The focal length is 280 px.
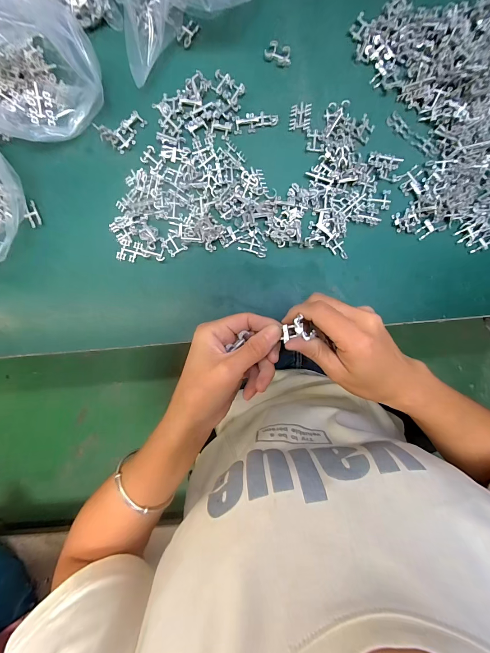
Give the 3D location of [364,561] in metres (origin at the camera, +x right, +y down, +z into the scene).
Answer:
(0.069, 0.136, 0.165)

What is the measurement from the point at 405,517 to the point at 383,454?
0.139ft

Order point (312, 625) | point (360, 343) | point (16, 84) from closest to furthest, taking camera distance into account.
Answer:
point (312, 625) < point (360, 343) < point (16, 84)

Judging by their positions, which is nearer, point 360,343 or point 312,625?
point 312,625

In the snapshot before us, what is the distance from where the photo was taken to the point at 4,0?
0.796 ft

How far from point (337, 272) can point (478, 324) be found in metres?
1.051

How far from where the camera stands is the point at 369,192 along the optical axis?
1.089 ft

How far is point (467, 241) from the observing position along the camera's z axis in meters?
0.334

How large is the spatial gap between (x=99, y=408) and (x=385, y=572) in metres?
1.078

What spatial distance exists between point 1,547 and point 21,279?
0.911m

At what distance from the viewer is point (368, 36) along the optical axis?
0.333 metres

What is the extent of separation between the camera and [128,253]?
33.1cm

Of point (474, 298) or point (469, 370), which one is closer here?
point (474, 298)

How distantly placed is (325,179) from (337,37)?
7.04 inches

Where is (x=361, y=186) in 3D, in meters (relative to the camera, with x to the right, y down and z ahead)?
(0.137, -0.165, 0.335)

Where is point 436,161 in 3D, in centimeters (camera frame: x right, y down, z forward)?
(22.5, -19.3, 33.2)

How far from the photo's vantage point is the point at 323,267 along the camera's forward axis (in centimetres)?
33.5

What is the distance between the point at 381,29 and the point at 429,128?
0.128m

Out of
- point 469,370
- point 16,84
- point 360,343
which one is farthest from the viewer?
point 469,370

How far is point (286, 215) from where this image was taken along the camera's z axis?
328 mm

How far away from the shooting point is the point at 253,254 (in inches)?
13.06

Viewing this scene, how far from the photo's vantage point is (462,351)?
1062 mm

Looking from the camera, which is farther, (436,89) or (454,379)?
(454,379)
